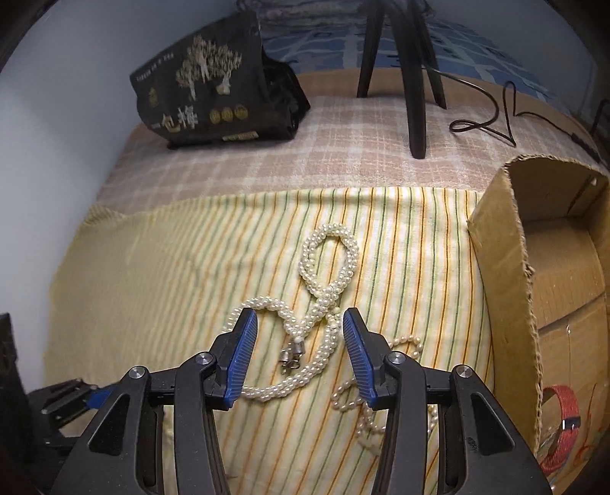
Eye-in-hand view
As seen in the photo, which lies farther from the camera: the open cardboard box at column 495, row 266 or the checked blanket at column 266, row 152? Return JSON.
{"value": "checked blanket"}
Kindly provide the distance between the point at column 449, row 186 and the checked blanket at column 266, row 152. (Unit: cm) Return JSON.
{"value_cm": 18}
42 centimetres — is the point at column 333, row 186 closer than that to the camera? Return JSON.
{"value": true}
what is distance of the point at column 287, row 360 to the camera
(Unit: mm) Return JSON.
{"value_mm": 127}
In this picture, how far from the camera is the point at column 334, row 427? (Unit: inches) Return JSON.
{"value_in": 4}
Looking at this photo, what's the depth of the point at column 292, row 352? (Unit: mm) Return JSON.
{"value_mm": 129}
